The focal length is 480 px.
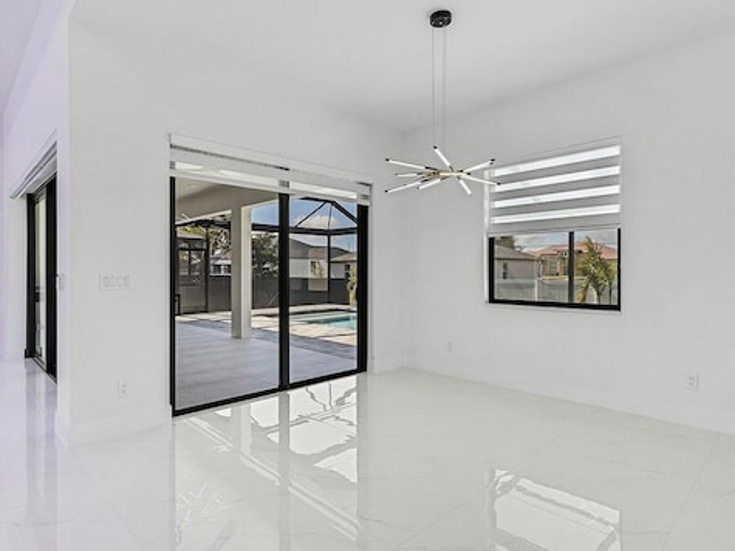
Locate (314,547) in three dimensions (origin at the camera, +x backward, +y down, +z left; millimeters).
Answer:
(-2146, 1209, 237)

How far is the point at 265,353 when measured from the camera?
17.3ft

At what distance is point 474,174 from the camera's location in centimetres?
542

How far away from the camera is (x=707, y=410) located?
3.83m

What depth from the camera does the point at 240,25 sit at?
3.44 meters

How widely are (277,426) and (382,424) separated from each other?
0.83 metres

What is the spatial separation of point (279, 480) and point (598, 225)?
346 cm

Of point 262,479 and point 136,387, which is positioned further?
point 136,387

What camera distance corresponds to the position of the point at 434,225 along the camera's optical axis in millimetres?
5728

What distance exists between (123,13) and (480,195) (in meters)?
3.65

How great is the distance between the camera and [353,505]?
253 cm

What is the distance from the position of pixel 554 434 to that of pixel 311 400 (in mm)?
2130

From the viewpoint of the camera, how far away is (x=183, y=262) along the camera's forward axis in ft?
14.1

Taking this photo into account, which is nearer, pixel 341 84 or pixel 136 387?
pixel 136 387

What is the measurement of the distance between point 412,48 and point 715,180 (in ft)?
8.27

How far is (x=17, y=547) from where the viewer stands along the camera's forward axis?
2.07m

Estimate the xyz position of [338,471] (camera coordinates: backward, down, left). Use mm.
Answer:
(-2971, 1204, 185)

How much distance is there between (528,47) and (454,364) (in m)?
3.29

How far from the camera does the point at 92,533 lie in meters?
2.20

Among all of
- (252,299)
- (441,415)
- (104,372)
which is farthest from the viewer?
(252,299)

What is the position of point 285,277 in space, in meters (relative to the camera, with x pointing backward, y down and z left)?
(-4.87, 0.02, 0.84)

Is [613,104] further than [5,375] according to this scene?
No

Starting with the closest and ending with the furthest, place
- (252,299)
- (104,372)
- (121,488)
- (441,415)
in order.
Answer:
(121,488), (104,372), (441,415), (252,299)
